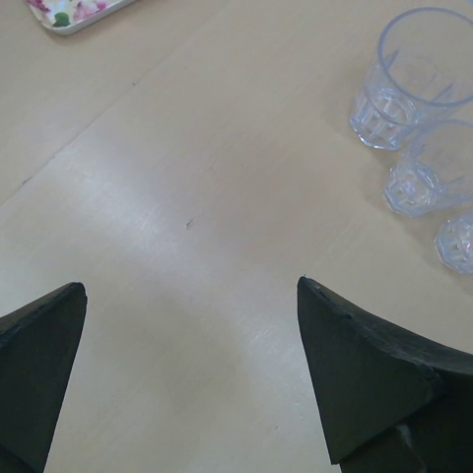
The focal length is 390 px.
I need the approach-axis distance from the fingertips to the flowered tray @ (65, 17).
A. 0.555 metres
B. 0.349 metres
B

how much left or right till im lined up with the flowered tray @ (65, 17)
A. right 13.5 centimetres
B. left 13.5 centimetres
B

